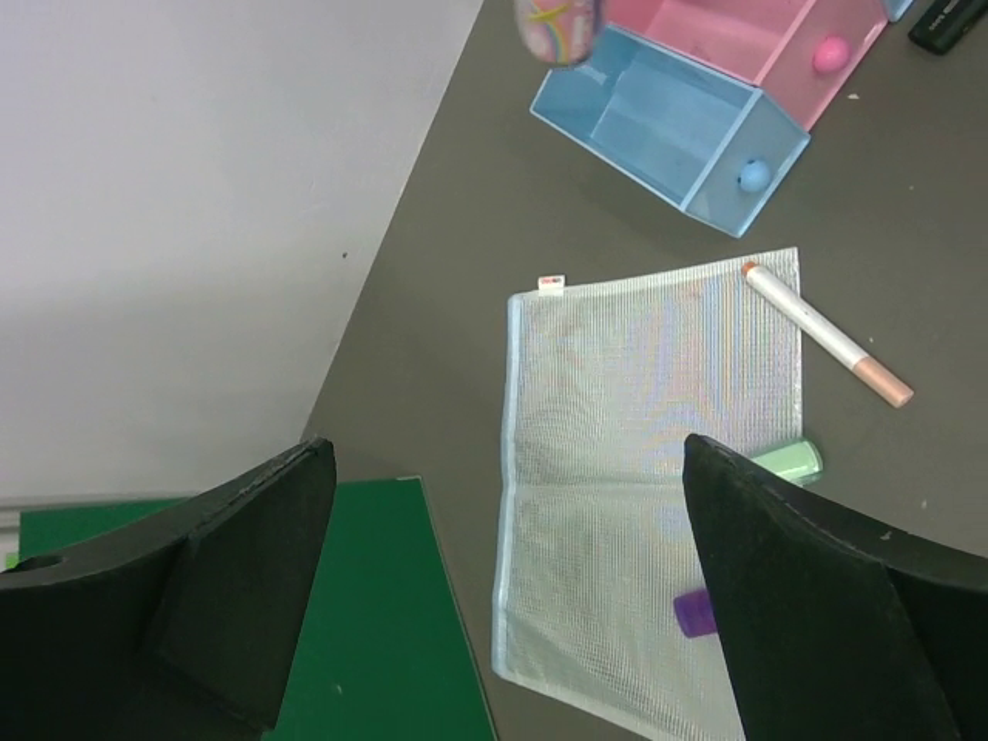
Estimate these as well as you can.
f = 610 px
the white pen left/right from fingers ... Right 197 millimetres
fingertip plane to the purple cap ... 49 millimetres
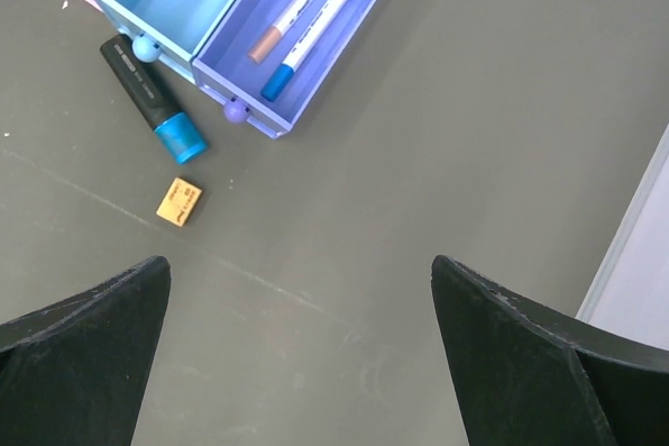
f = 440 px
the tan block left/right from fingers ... Left 96 millimetres
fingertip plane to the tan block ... 140 millimetres
